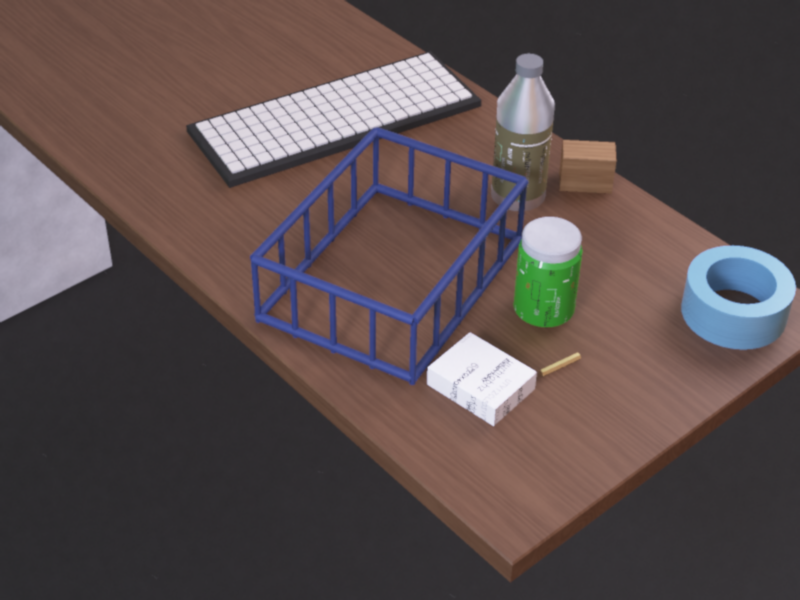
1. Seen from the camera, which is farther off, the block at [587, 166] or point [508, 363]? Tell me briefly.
The block at [587, 166].
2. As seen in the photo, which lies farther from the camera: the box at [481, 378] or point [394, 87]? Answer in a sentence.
Point [394, 87] is deeper.
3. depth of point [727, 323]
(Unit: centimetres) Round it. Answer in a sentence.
I'd estimate 152 cm.
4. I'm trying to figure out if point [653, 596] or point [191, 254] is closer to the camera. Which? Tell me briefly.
Should be point [191, 254].
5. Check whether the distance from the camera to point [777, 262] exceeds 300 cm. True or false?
False.
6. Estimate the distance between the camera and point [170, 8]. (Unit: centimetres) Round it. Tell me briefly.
Looks like 203 cm.
